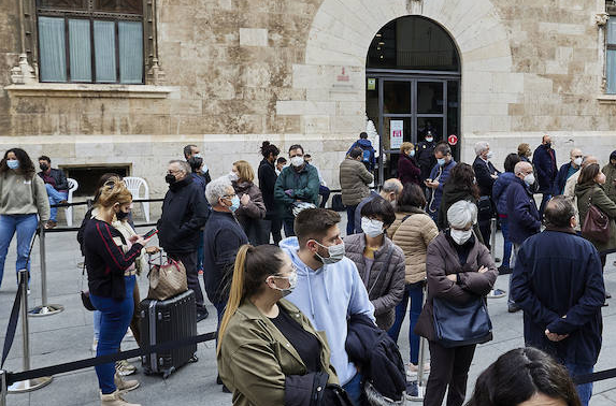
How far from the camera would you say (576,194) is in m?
8.08

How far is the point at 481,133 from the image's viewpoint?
15.7 meters

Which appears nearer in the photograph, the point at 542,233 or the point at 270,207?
the point at 542,233

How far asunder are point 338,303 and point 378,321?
107 cm

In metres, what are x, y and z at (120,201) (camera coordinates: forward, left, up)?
(5.78, 1.50, 0.03)

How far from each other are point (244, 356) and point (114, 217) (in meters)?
3.10

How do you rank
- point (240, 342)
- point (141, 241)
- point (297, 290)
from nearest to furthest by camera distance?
1. point (240, 342)
2. point (297, 290)
3. point (141, 241)

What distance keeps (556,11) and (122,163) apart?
11.2 m

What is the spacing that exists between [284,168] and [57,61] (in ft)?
18.9

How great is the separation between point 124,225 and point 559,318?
146 inches

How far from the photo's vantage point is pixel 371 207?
515 centimetres

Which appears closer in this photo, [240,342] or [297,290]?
[240,342]

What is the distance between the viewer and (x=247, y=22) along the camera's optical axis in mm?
13945

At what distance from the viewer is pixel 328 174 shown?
1488 centimetres

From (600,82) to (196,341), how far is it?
49.3 feet

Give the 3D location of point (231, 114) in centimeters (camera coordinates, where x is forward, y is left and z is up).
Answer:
(1411, 150, 193)

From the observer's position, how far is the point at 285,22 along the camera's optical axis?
557 inches

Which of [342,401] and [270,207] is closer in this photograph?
[342,401]

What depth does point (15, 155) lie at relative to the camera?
8.78m

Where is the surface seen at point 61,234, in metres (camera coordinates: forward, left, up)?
(13.85, 4.64, -0.57)

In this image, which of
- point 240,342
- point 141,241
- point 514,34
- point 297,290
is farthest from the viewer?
point 514,34

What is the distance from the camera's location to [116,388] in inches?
235

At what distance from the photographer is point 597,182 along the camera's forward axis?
26.1 ft
